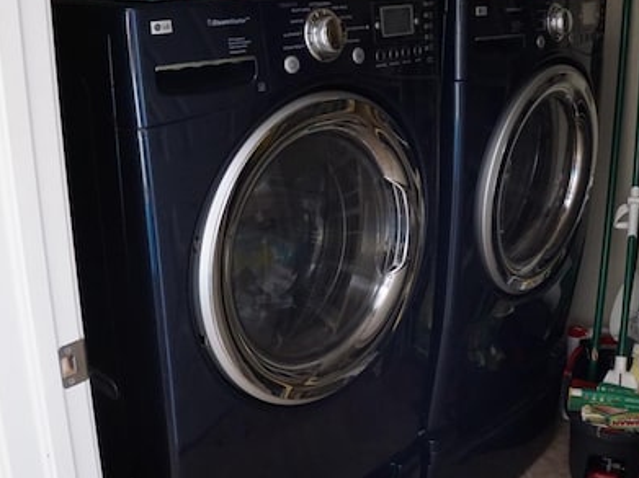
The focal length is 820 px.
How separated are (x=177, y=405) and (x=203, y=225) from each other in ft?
0.88

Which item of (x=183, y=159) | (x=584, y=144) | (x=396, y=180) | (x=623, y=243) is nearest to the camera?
(x=183, y=159)

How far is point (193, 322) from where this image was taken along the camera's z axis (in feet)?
3.75

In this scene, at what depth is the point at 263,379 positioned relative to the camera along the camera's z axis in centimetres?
125

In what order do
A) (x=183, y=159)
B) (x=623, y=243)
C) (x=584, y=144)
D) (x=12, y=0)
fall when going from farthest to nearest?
1. (x=623, y=243)
2. (x=584, y=144)
3. (x=183, y=159)
4. (x=12, y=0)

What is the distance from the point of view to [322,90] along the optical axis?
1.21m

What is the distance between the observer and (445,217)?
5.01ft

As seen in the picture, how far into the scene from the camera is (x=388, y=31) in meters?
1.31

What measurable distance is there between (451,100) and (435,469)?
779 millimetres

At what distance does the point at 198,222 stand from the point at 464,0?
0.66 metres

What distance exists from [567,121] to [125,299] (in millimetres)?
1112

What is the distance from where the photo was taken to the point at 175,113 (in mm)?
1049

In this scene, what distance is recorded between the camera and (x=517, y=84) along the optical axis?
158 cm

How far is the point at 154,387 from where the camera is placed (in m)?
1.17

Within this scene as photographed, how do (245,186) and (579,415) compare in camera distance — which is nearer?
(245,186)

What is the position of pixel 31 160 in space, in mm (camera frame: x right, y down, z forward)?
(-268, -73, 777)

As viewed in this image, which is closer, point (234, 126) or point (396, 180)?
point (234, 126)

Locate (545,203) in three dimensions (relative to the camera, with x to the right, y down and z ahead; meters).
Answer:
(0.51, -0.08, 1.85)

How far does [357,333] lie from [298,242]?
8.1 inches

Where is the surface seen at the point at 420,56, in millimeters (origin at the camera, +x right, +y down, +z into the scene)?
(169, -305, 1375)

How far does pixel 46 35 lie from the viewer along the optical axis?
77cm

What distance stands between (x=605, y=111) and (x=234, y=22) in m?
1.38

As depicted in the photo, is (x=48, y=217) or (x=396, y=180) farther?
(x=396, y=180)
